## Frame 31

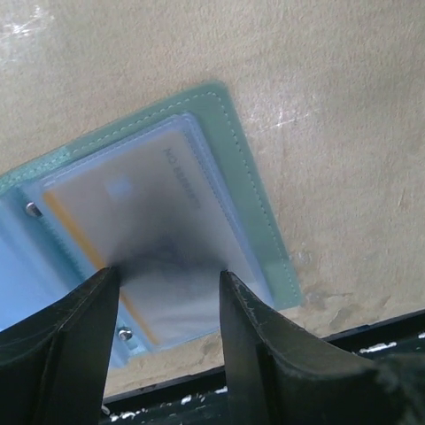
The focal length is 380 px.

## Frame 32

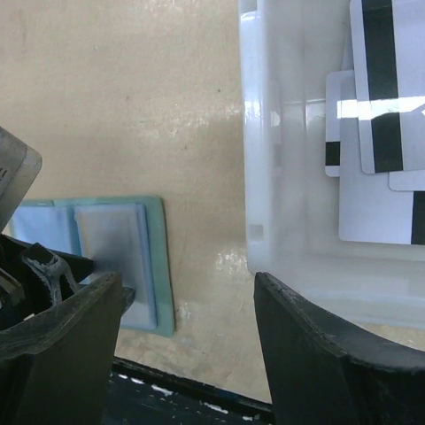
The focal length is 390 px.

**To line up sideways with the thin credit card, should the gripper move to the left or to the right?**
right

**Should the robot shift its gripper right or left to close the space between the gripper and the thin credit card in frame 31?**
left

